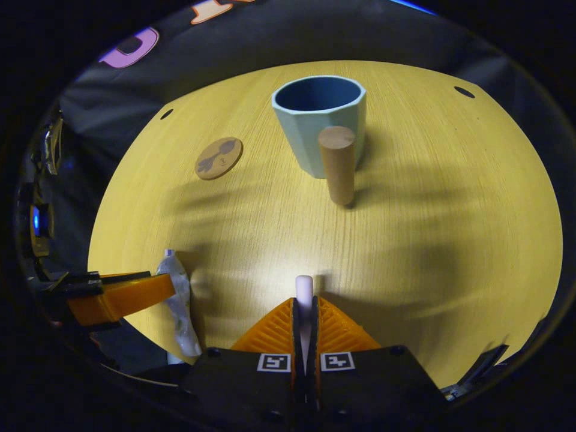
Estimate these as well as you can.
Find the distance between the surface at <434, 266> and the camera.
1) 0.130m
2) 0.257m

1

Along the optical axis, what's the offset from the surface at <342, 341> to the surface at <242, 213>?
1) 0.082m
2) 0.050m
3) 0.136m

3

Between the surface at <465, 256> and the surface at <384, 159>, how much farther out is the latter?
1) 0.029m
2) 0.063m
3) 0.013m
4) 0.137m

2

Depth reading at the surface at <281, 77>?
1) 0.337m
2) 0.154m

1

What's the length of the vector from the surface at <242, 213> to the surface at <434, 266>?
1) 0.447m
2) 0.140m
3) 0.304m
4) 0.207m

4

